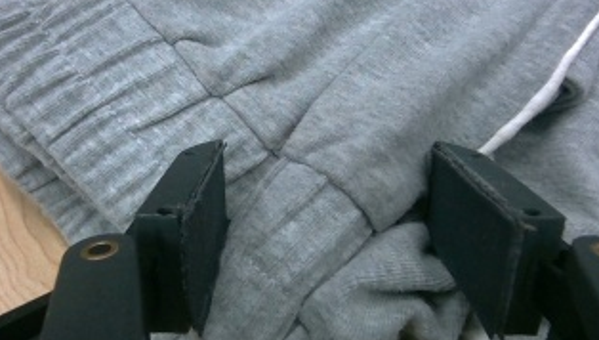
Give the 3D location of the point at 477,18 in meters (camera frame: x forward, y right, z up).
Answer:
(0.118, 0.051, 0.044)

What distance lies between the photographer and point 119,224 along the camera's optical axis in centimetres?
9.5

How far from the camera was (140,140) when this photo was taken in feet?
0.322

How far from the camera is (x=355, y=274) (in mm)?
91

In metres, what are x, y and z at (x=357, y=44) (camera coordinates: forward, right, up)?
(0.117, 0.017, 0.036)

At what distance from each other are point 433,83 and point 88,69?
0.290ft

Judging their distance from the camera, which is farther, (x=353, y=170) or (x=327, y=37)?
(x=327, y=37)

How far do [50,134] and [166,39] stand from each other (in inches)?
1.59

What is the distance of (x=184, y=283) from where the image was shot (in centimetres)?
7.0

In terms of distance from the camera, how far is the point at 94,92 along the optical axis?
0.102 metres

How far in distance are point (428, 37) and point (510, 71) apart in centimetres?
2.3

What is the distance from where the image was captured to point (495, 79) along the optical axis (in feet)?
0.348

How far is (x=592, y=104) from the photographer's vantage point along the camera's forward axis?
105mm

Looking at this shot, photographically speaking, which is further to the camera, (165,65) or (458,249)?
(165,65)

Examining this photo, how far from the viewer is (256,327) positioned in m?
0.087

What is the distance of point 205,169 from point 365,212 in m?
0.036

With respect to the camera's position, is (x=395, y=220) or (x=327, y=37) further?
(x=327, y=37)
